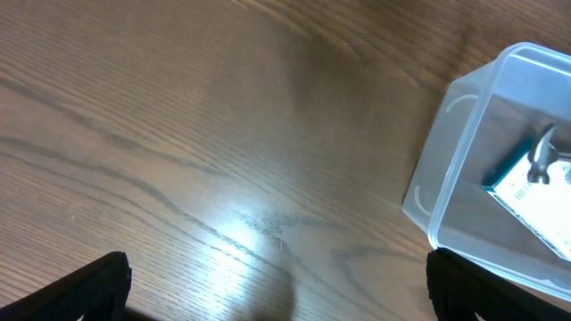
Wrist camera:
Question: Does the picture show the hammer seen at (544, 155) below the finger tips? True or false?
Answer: False.

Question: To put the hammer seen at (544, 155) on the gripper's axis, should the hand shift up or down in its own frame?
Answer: For pointing at the hammer seen at (544, 155), the required vertical shift in the gripper's frame is down.

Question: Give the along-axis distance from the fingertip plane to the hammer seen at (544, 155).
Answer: In the pointing direction, the distance still to close between the jaws and the hammer seen at (544, 155) is 20.1 cm.

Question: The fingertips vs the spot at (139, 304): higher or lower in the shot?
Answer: The fingertips are higher in the shot.

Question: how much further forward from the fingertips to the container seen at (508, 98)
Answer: To be level with the container seen at (508, 98), the gripper must still advance 25.2 cm.

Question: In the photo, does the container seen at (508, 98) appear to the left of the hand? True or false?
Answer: False

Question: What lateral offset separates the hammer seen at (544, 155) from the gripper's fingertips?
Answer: The side offset from the fingertips to the hammer seen at (544, 155) works out to 26.8 cm right.

